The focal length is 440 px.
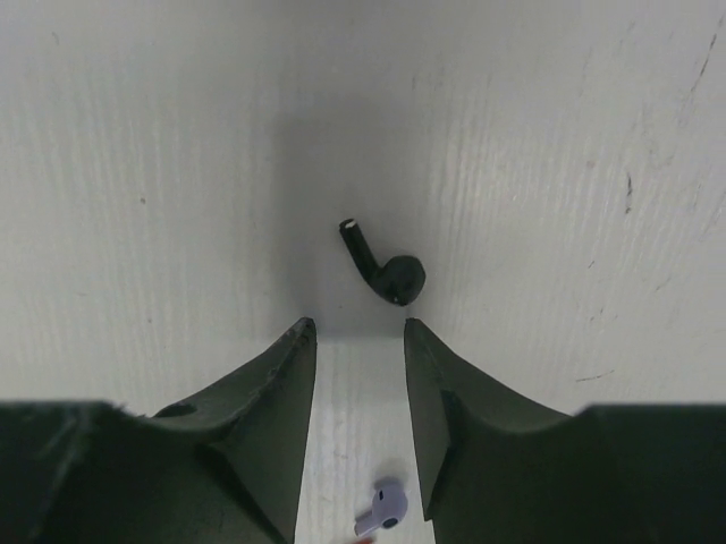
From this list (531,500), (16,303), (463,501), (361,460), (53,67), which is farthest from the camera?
(361,460)

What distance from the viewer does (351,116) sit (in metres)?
0.13

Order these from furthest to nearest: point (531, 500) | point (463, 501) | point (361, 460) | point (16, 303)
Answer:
point (361, 460)
point (16, 303)
point (463, 501)
point (531, 500)

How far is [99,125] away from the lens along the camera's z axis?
0.412 feet

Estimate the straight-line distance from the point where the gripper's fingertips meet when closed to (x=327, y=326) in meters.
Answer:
0.01

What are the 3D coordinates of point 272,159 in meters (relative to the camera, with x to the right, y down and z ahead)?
(-0.027, -0.034, 0.130)

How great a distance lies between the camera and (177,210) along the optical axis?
0.445 feet

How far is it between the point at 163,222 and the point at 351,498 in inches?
5.24

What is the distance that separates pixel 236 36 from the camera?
11.7 centimetres

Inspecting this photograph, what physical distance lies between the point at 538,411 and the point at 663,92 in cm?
10.7

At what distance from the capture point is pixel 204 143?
0.420 ft

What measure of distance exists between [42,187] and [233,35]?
0.243 ft

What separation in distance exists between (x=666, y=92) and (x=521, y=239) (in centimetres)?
5.7

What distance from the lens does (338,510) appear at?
0.19 metres

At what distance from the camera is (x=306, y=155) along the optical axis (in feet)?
0.43

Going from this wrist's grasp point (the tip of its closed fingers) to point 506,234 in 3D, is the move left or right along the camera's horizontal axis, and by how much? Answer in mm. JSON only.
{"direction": "right", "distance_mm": 47}

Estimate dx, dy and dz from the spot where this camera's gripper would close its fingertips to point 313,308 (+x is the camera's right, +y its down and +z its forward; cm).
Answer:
(-1.6, -0.6, 0.0)

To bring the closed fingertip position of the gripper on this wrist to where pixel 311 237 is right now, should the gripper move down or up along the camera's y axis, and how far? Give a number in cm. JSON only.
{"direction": "up", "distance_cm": 3.0}

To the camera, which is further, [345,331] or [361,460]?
[361,460]

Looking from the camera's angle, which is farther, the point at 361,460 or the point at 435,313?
the point at 361,460

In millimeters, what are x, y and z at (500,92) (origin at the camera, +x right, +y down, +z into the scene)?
(38, -52, 124)

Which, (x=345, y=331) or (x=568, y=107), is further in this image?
(x=345, y=331)

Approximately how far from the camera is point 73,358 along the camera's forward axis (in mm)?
156

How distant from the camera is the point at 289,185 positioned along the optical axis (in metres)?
0.13

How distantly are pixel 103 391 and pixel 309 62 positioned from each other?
0.14 meters

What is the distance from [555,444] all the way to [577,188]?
11.3cm

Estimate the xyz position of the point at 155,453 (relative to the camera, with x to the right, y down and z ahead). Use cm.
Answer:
(-2.0, 1.7, 4.2)
